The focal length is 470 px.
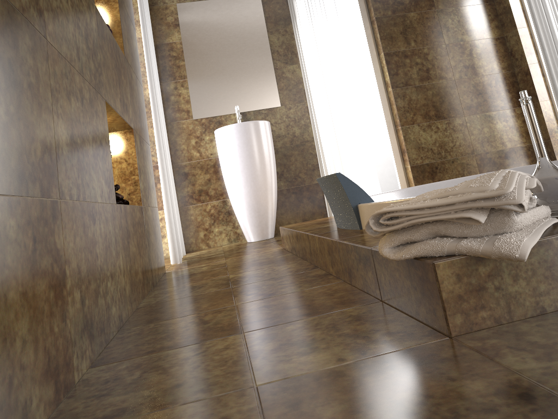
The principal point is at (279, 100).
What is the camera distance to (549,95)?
431cm

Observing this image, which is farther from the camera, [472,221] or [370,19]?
[370,19]

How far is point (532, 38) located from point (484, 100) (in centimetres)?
73

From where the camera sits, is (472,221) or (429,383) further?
(472,221)

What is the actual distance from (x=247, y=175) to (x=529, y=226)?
280 cm

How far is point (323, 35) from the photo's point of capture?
4361mm

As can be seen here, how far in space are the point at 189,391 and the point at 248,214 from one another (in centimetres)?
282

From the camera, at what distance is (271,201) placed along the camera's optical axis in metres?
3.61

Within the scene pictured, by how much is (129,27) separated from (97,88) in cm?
119

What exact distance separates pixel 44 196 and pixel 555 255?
0.95 metres

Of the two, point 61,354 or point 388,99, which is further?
point 388,99

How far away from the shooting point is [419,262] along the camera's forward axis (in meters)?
0.87

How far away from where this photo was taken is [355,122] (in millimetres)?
4176

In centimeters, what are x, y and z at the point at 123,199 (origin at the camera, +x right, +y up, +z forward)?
(-59, -38, 179)

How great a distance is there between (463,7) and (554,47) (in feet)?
3.15

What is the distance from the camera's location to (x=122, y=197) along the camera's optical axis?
1.84 metres

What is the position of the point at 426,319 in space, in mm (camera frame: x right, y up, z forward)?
(276, -407, 878)

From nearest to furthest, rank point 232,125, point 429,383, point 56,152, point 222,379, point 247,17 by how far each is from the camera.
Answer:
point 429,383 < point 222,379 < point 56,152 < point 232,125 < point 247,17

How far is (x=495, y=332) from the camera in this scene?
2.55ft

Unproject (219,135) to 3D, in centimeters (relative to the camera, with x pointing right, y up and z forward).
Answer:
(-47, -27, 369)

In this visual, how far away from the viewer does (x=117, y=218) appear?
1544 millimetres

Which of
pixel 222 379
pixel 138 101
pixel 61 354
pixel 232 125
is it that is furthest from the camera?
pixel 232 125

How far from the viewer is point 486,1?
15.4ft
